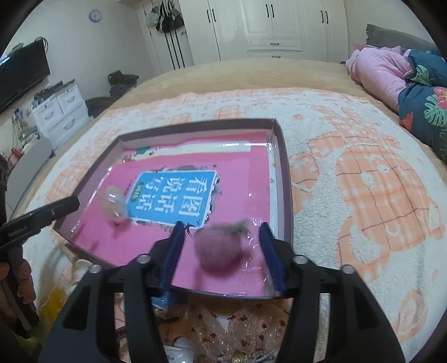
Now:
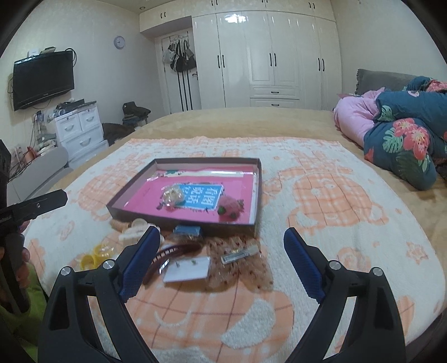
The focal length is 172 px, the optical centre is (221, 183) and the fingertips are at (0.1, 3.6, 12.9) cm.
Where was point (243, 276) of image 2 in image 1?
out of view
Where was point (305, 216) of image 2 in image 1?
[363, 236]
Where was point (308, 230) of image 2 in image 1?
[369, 269]
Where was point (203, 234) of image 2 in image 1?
[177, 298]
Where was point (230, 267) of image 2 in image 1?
out of view
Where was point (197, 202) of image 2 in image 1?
[172, 211]
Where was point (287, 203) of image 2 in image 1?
[334, 208]
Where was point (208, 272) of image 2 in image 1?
out of view
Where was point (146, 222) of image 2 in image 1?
[91, 263]
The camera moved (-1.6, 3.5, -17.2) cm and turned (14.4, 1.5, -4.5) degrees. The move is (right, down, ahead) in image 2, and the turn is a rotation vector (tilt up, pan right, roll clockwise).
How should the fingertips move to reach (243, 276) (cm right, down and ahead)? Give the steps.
Same point in image 1: out of view, so can't triangulate
Estimated depth ~ 18.8 cm
Right of the camera ~ 2.6 cm
Down from the camera ~ 11.4 cm
Offset = (right, down, depth) - fingertips = (2.6, 11.4, 18.8) - (0.1, 3.6, 12.9) = (2.5, 7.8, 5.9) cm
Between the fingers? no
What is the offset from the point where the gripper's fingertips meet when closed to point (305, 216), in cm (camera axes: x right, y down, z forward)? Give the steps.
Same point in image 1: (363, 236)
Lens distortion: too large to triangulate
Estimated depth ~ 28.1 cm
Right of the camera ~ 15.1 cm
Down from the camera ~ 5.9 cm
Offset = (right, down, depth) - fingertips = (15.1, 5.9, 28.1) - (0.1, 3.6, 12.9) = (15.0, 2.3, 15.2) cm
Between the fingers? no
